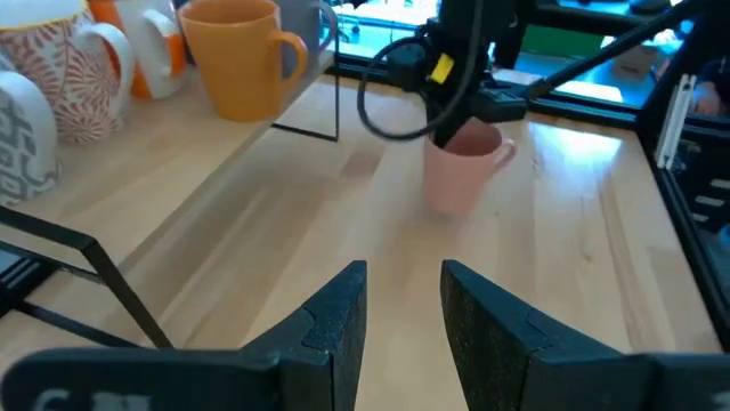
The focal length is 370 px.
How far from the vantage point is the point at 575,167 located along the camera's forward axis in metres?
0.608

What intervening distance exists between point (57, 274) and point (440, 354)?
429 millimetres

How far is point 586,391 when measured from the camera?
0.045 meters

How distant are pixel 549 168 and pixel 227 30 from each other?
1.687 feet

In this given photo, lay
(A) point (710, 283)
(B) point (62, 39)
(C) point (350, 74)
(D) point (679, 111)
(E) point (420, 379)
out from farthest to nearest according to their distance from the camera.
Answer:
1. (C) point (350, 74)
2. (D) point (679, 111)
3. (A) point (710, 283)
4. (E) point (420, 379)
5. (B) point (62, 39)

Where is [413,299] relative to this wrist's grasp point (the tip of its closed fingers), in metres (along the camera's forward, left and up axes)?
(0.302, -0.040, -0.081)

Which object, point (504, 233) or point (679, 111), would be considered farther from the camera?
point (679, 111)

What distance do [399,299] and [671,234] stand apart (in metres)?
0.404

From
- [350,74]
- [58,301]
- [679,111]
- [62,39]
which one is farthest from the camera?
[350,74]

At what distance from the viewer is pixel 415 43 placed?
386 millimetres

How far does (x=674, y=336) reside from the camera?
397mm

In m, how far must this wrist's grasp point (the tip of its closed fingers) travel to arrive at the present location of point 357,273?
0.020

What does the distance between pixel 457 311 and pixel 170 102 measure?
1.354 feet

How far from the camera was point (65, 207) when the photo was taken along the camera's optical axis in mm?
279

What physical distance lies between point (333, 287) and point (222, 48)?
30.8 cm

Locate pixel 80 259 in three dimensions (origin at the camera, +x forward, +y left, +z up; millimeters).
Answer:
(224, 177, -31)

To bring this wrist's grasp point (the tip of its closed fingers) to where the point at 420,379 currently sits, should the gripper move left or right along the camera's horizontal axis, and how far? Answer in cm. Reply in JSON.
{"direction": "right", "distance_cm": 3.9}

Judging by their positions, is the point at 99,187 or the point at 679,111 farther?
the point at 679,111

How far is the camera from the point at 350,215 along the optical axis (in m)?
0.499

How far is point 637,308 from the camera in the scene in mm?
419

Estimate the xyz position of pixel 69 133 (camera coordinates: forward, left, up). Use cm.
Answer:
(32.4, 26.6, 6.8)

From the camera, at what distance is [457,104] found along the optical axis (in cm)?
38.8

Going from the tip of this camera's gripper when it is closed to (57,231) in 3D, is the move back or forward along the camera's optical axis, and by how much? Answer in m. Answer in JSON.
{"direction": "forward", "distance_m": 0.110}

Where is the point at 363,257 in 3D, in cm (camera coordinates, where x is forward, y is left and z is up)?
(45.0, 0.6, -5.8)

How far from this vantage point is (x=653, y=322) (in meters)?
0.407

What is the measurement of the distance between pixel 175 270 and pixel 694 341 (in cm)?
57.9

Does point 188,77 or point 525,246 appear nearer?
point 188,77
